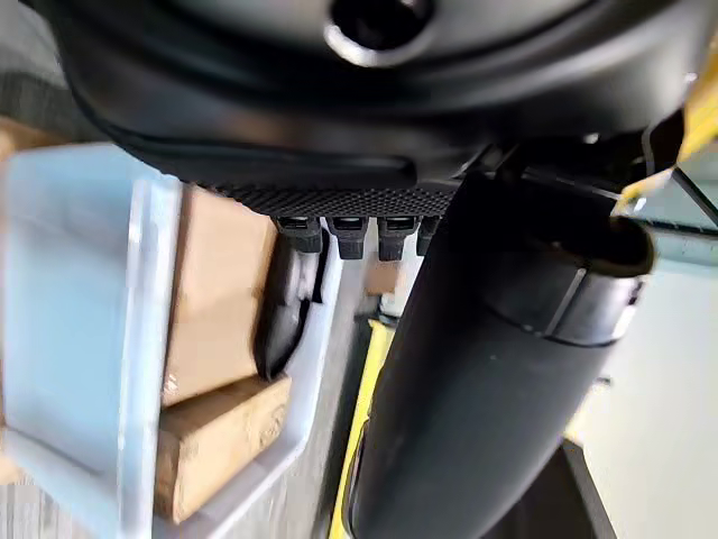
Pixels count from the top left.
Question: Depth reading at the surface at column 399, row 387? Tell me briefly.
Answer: The estimated depth of the surface at column 399, row 387 from the camera is 67 millimeters.

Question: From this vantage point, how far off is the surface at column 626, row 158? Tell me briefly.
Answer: The z-distance from the camera to the surface at column 626, row 158 is 49 millimeters.

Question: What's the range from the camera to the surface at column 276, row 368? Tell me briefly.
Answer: Along the camera's viewing axis, the surface at column 276, row 368 is 590 millimeters out.

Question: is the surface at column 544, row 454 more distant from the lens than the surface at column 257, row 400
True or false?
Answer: False

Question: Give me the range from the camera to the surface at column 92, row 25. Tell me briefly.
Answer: The camera sees the surface at column 92, row 25 at a depth of 39 millimeters.

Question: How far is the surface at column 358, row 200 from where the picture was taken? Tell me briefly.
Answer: From the lens, the surface at column 358, row 200 is about 88 millimeters away.

